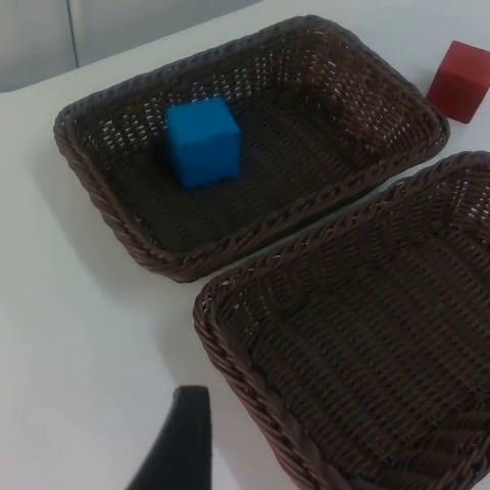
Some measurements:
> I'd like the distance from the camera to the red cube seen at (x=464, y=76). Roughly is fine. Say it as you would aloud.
twenty-three inches
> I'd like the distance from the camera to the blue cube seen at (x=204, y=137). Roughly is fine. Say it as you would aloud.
twenty inches
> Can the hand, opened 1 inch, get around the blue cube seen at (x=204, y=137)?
no
